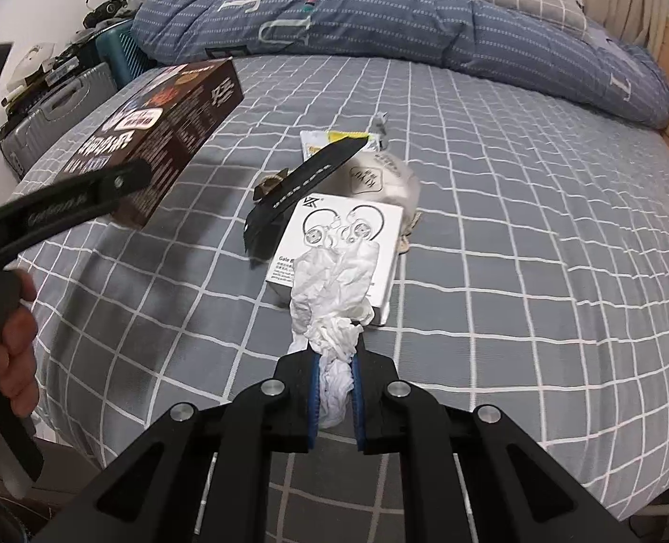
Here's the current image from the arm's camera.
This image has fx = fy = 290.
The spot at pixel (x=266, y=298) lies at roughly 20.0 cm from the camera.
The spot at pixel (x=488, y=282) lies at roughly 19.6 cm from the camera.
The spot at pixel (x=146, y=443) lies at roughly 5.0 cm from the camera.
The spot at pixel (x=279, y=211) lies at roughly 19.7 cm from the camera.
